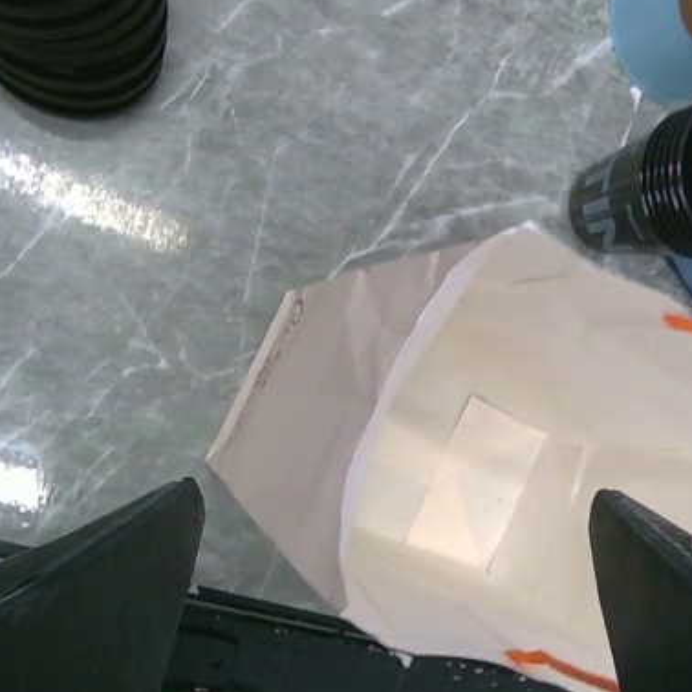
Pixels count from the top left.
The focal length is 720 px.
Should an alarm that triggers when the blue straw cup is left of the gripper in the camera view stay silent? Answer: Yes.
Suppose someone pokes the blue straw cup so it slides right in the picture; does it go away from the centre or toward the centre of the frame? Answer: Away from the centre.
